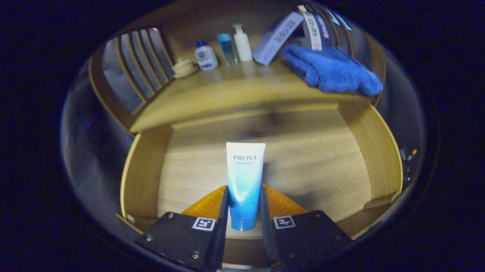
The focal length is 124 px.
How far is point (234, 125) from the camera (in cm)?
29.5
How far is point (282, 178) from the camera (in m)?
0.208
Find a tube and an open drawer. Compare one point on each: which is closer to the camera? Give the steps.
Tube: at (245, 181), depth ≈ 12.8 cm
Open drawer: at (302, 159), depth ≈ 22.3 cm
Depths: 12.8 < 22.3
Answer: tube
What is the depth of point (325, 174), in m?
0.196
